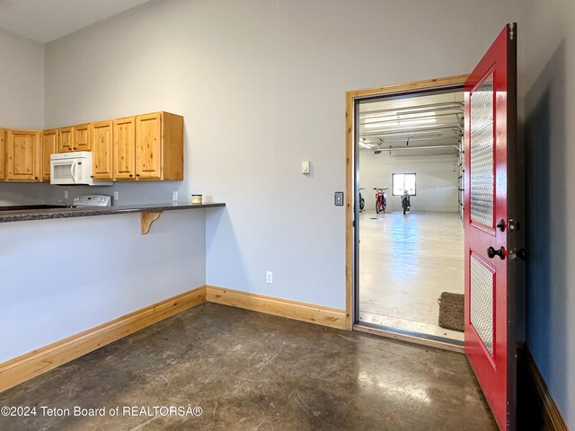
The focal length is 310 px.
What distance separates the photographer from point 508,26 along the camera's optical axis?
145cm

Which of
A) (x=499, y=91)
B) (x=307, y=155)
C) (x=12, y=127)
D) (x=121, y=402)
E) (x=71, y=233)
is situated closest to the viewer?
(x=499, y=91)

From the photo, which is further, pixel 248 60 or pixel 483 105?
pixel 248 60

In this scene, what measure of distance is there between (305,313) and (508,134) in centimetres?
222

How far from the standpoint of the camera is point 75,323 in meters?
2.35

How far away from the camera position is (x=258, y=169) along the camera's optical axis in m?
3.22

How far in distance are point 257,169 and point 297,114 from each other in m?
0.68

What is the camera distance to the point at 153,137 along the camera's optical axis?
3.55 m

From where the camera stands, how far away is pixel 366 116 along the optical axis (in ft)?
24.5

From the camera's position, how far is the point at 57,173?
4348mm

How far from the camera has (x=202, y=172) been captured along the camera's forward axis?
141 inches

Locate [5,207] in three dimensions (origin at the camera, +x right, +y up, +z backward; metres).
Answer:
(-4.17, 0.11, -4.65)

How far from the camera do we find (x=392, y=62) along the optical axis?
260 cm

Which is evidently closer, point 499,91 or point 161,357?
point 499,91

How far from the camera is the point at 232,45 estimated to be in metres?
3.33

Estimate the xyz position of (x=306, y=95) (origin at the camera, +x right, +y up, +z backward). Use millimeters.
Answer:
(181, 1122, -2941)

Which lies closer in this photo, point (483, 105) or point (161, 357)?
point (483, 105)

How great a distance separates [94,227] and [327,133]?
2.09 metres

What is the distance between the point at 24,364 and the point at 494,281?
2.89 m

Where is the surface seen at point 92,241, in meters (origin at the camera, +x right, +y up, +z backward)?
(-1.52, -0.20, -2.44)

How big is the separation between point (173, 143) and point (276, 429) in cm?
302

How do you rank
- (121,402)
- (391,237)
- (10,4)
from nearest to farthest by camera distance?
(121,402) < (10,4) < (391,237)

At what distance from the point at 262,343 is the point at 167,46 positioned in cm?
351
